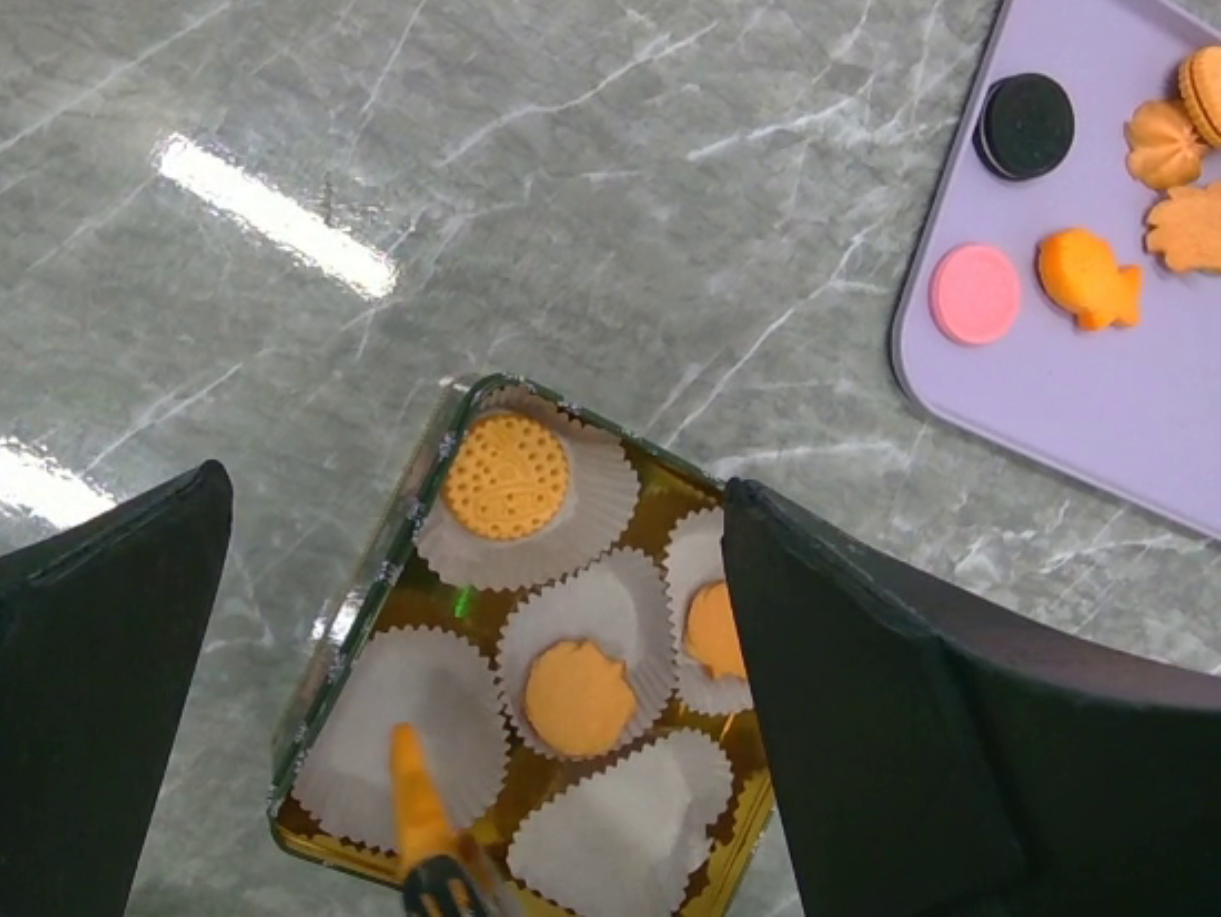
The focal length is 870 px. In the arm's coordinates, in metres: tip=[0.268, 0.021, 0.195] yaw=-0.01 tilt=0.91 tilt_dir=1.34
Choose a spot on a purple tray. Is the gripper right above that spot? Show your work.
Purple tray: at (1115, 407)
Going straight down, the gripper lands at: (362, 436)
Error right in the picture ~ 0.355 m
Error up in the picture ~ 0.012 m
Picture right, in the arm's axes = (cos(yaw), sin(yaw)) = (cos(-0.01), sin(-0.01)) = (1.000, -0.010)
Picture up, in the arm's axes = (-sin(yaw), cos(yaw)) = (0.010, 1.000)
Move = error right * picture right + error up * picture up = 0.355 * (1.000, -0.010) + 0.012 * (0.010, 1.000) = (0.355, 0.008) m
New position = tip + move = (0.268, 0.021) + (0.355, 0.008) = (0.623, 0.029) m
Distance to move = sqrt(0.355**2 + 0.008**2) = 0.355 m
Lined up (within 0.02 m)? 0.355 >= 0.02, so no
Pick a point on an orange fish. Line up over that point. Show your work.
Orange fish: at (1080, 274)
Going straight down, the gripper lands at: (362, 436)
Error right in the picture ~ 0.311 m
Error up in the picture ~ 0.070 m
Picture right, in the arm's axes = (cos(yaw), sin(yaw)) = (cos(-0.01), sin(-0.01)) = (1.000, -0.010)
Picture up, in the arm's axes = (-sin(yaw), cos(yaw)) = (0.010, 1.000)
Move = error right * picture right + error up * picture up = 0.311 * (1.000, -0.010) + 0.070 * (0.010, 1.000) = (0.312, 0.067) m
New position = tip + move = (0.268, 0.021) + (0.312, 0.067) = (0.580, 0.088) m
Distance to move = sqrt(0.312**2 + 0.067**2) = 0.319 m
Lined up before the move (within 0.02 m)? 0.319 >= 0.02, so no
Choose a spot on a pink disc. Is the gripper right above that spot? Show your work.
Pink disc: at (977, 294)
Going straight down, the gripper lands at: (362, 436)
Error right in the picture ~ 0.267 m
Error up in the picture ~ 0.062 m
Picture right, in the arm's axes = (cos(yaw), sin(yaw)) = (cos(-0.01), sin(-0.01)) = (1.000, -0.010)
Picture up, in the arm's axes = (-sin(yaw), cos(yaw)) = (0.010, 1.000)
Move = error right * picture right + error up * picture up = 0.267 * (1.000, -0.010) + 0.062 * (0.010, 1.000) = (0.268, 0.059) m
New position = tip + move = (0.268, 0.021) + (0.268, 0.059) = (0.536, 0.080) m
Distance to move = sqrt(0.268**2 + 0.059**2) = 0.274 m
Lined up (within 0.02 m)? 0.274 >= 0.02, so no
